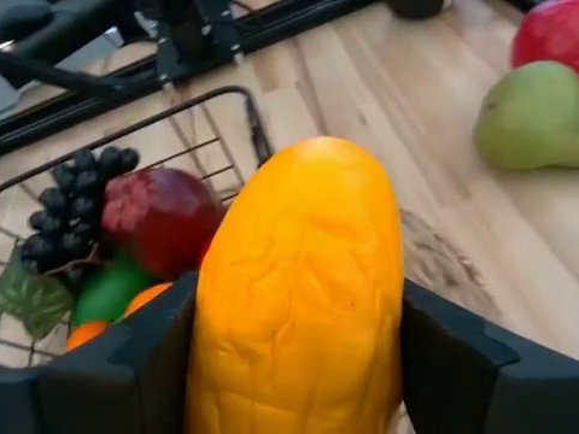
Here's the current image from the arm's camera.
* **viewer distance to the spot at pixel [366, 128] (inches):** 15.9
* **viewer distance to the spot at pixel [389, 308] (inches):** 3.3
* **viewer distance to the spot at pixel [426, 275] (inches):** 11.4
* **viewer distance to the spot at pixel [566, 100] (inches):** 11.1
